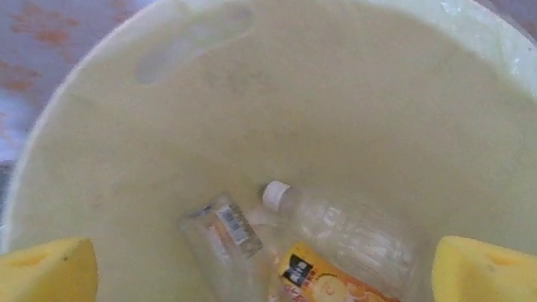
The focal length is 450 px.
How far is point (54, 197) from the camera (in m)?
0.224
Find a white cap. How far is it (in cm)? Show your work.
Position in the image: (277, 189)
Endpoints: (267, 207), (280, 182)
Size in the image = sqrt((280 - 267)**2 + (207 - 182)**2) = 28 px
True size ~ 3.0 cm
Distance = focal length * true size / size in the image = 450 * 3.0 / 28 = 48.2 cm
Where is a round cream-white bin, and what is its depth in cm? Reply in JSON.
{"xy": [363, 80], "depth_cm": 32.8}
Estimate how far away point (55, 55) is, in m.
0.413
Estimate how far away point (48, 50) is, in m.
0.408
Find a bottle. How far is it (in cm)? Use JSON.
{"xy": [237, 267], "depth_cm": 36.2}
